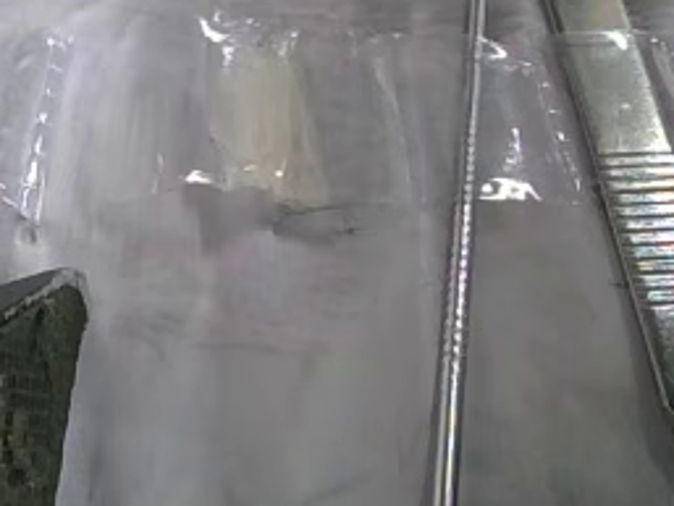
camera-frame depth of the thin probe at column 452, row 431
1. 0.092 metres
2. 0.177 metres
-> 1
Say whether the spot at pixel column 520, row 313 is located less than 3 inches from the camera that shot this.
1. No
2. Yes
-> 1
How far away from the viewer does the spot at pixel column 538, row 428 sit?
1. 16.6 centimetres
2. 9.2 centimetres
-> 2
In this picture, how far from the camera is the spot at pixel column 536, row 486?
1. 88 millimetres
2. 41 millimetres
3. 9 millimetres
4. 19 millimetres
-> 1
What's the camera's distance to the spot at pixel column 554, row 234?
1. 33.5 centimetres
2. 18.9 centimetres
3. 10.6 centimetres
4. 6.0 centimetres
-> 3
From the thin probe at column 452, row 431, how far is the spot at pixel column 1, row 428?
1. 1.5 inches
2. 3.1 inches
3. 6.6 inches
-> 1
